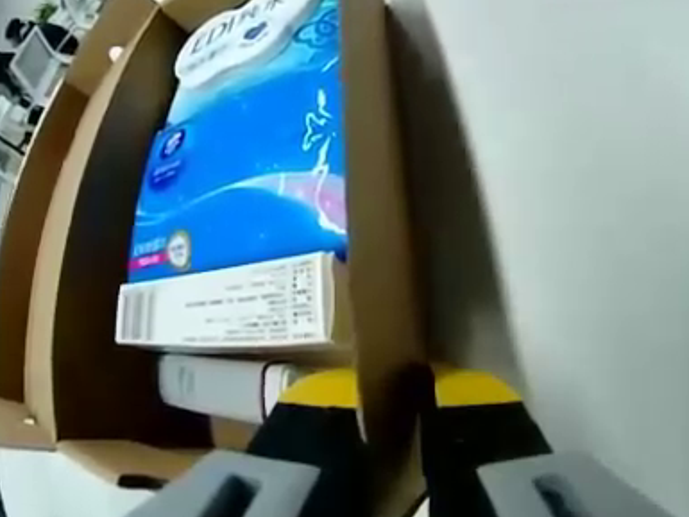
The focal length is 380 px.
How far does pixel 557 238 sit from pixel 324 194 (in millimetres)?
101

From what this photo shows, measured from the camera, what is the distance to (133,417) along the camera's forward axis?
0.16m

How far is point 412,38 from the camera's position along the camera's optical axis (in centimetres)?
21.5

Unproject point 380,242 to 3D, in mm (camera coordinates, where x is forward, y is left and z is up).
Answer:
(117, -11, 5)

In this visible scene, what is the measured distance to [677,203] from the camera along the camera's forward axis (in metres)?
0.12

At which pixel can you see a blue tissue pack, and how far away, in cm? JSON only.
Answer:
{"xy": [247, 152], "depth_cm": 15.2}

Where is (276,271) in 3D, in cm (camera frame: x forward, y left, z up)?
(12.2, 2.2, -0.4)

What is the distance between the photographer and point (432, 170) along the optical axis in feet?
0.59

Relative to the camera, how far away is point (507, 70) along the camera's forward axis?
18.0 cm

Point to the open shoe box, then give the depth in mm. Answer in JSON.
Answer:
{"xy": [86, 215], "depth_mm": 163}

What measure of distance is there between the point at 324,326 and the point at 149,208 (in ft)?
0.39

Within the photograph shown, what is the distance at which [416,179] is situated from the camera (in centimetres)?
18.3

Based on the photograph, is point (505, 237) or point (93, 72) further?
point (93, 72)

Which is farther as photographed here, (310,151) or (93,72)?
(93,72)

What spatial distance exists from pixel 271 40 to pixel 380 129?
8.6 centimetres

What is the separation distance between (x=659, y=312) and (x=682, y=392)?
0.04 meters

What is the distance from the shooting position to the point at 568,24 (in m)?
0.17

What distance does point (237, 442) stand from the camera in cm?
17.0

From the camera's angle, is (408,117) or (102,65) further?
(102,65)
